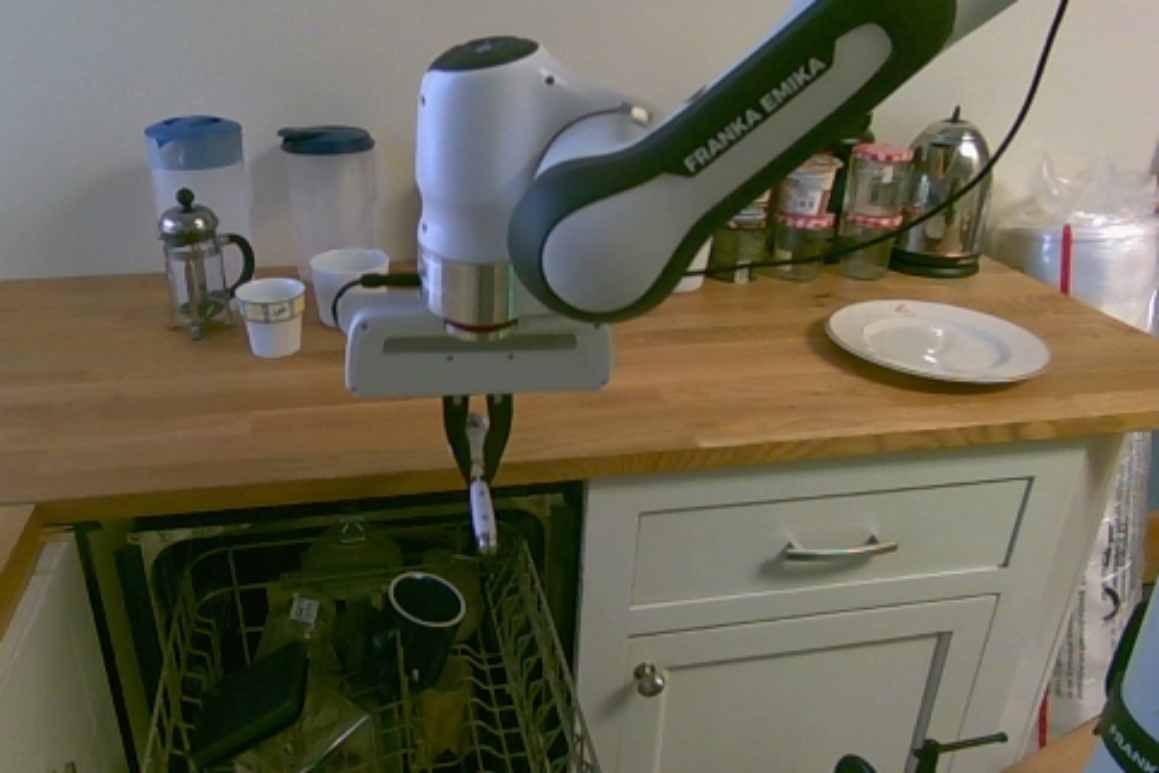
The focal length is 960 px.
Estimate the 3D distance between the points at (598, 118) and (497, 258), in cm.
10.9
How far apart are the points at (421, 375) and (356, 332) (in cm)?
5.9
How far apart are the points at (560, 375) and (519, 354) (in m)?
0.037
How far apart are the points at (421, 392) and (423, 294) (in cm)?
8.3
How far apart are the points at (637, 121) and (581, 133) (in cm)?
3.6
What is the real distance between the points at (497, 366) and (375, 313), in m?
0.099
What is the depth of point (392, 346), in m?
0.697
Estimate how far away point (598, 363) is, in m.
0.709
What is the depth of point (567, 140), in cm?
59.3
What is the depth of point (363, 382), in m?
0.710
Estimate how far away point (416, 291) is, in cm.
68.6
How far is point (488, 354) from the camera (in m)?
0.702
